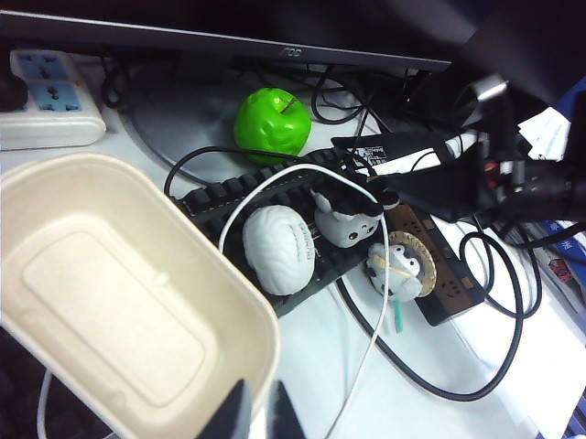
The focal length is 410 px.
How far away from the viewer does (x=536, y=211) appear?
351 millimetres

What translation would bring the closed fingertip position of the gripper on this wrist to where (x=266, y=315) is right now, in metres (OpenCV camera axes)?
(-0.013, 0.025, 0.182)

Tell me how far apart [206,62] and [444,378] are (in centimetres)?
42.9

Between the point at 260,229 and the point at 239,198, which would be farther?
the point at 239,198

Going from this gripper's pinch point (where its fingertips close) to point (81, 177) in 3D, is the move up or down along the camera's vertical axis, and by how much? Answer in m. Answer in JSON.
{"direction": "up", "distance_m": 0.064}

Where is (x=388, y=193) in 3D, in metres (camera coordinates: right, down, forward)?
(0.081, -0.025, 0.381)

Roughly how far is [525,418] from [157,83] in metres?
0.549

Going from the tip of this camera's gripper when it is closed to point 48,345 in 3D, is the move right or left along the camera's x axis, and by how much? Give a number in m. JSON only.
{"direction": "left", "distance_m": 0.129}

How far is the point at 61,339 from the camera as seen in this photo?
0.240 m

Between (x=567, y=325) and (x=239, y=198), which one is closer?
(x=239, y=198)

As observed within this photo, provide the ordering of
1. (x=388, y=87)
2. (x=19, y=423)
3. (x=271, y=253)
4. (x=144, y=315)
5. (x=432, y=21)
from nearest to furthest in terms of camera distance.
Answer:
(x=19, y=423) < (x=144, y=315) < (x=271, y=253) < (x=432, y=21) < (x=388, y=87)

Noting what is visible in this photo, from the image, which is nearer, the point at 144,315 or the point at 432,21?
the point at 144,315

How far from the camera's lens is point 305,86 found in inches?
25.03

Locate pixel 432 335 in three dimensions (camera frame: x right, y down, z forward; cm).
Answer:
(14.6, 12.7, 46.3)

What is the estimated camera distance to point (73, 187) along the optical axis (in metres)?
0.256

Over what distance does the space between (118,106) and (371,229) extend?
0.283 metres

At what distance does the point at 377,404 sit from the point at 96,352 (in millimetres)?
247

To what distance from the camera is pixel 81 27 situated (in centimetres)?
26.4

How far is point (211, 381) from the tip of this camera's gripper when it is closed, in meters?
0.195

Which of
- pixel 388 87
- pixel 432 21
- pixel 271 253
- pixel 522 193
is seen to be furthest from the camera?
pixel 388 87

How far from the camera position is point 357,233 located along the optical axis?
1.322 feet

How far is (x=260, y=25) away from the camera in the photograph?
34.1cm

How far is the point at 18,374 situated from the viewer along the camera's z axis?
0.232 meters

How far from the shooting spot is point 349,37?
0.419 meters

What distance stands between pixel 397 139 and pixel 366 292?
0.319 meters

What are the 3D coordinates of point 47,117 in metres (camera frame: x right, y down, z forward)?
(-0.208, -0.085, 0.343)

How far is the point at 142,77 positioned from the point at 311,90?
269mm
